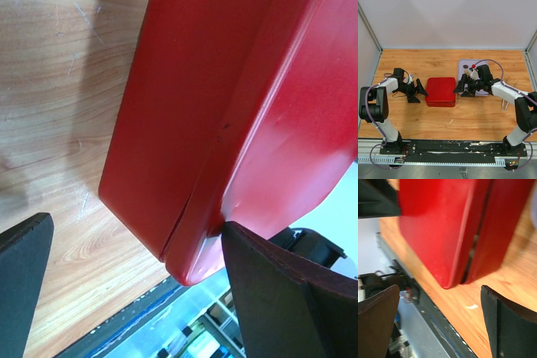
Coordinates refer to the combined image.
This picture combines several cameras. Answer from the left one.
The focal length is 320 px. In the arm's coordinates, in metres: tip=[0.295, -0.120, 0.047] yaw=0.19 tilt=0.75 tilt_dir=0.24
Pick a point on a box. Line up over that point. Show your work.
Box: pixel (232, 126)
Going straight down, the gripper lands at: (84, 174)
Error right in the image ≈ 0.026 m
Error up in the image ≈ 0.054 m
Image right, in the arm's axes = (cos(yaw), sin(yaw)) = (cos(0.19), sin(0.19)) = (0.982, 0.189)
Image up, in the arm's axes = (-sin(yaw), cos(yaw)) = (-0.189, 0.982)
Move = error right × image right + error up × image up = 0.026 × (0.982, 0.189) + 0.054 × (-0.189, 0.982) = (0.015, 0.058) m
Goal = tip + move = (0.295, -0.120) + (0.015, 0.058) = (0.310, -0.062) m
Distance to move = √(0.015² + 0.058²) = 0.060 m
Lined up to begin with (within 0.02 m)? 0.060 ≥ 0.02, so no
